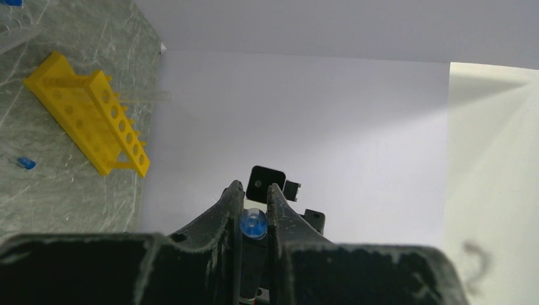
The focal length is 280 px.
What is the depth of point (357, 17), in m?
0.655
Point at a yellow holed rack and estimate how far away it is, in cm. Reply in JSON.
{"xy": [77, 98], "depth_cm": 46.0}
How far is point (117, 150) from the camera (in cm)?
58.3
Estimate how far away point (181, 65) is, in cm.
84.8
